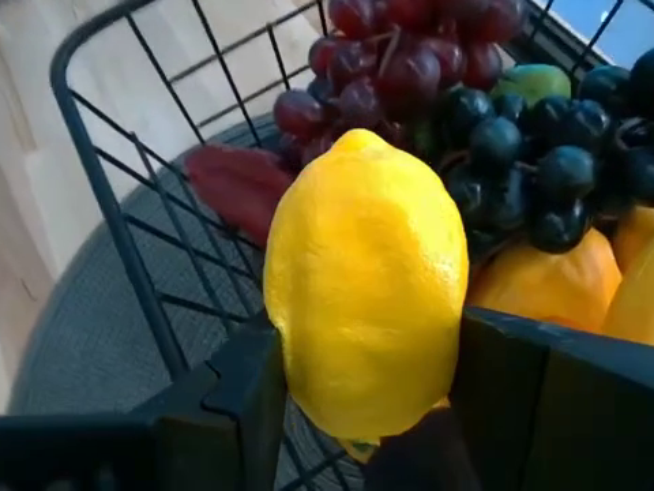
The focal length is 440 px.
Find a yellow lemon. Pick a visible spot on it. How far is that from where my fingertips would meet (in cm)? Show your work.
Where the fingertips would meet: at (362, 322), depth ≈ 10.9 cm
Yellow lemon: at (365, 268), depth ≈ 8.8 cm
Forward = object depth - fingertip depth = 8.8 - 10.9 = -2.1 cm
Right of the fingertips ≈ -0.1 cm
Down from the fingertips ≈ -1.4 cm
Distance = √(forward² + right² + down²) = √((-2.1)² + (-0.1)² + (-1.4)²) = 2.5 cm
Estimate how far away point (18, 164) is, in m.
0.30
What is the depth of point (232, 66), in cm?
31.7
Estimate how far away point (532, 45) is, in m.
0.28
